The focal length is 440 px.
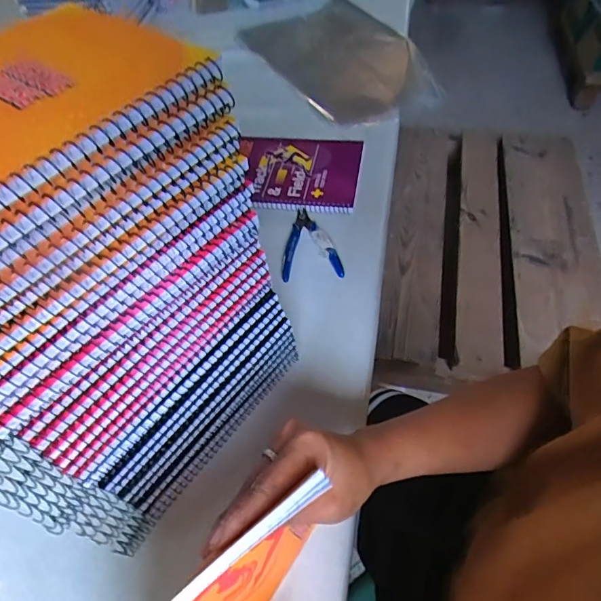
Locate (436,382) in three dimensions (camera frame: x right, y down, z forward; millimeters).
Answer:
(378, 229, 1234)

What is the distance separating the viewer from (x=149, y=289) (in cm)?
26.2

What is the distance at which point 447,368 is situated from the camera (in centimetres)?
116.6

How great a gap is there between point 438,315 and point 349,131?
74.8cm

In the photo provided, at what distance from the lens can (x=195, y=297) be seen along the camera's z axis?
1.008 ft

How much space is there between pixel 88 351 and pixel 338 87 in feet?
2.643

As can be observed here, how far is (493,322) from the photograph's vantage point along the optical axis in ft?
3.916

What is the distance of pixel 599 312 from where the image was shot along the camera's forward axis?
1.229 meters

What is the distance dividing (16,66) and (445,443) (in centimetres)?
36.0

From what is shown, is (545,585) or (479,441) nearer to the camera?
(545,585)

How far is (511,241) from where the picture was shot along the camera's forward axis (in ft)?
4.405

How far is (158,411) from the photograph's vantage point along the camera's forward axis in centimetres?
32.2

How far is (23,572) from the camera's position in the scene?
1.177ft

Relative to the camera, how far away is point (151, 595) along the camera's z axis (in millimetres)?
344

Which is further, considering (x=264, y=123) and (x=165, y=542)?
(x=264, y=123)

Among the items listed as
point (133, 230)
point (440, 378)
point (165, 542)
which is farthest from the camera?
point (440, 378)

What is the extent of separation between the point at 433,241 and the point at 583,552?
1264 millimetres

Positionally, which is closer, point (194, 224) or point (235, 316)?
point (194, 224)

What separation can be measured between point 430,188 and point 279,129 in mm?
856

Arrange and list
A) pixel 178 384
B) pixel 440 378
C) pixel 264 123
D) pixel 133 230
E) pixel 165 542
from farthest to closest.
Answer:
1. pixel 440 378
2. pixel 264 123
3. pixel 165 542
4. pixel 178 384
5. pixel 133 230

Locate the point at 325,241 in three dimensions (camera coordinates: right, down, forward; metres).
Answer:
(0.030, -0.071, 0.536)

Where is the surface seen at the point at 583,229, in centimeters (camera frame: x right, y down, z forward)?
(88.7, -22.3, 139.5)

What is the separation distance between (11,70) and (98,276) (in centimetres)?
11.9
